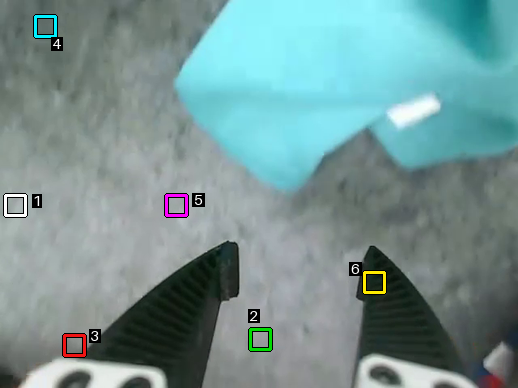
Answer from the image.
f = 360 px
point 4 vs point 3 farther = point 3
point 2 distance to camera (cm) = 18.9
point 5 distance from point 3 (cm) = 10.1
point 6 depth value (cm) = 10.7
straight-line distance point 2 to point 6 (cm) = 10.2
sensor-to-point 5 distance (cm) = 15.9
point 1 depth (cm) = 15.9
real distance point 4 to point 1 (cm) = 7.7
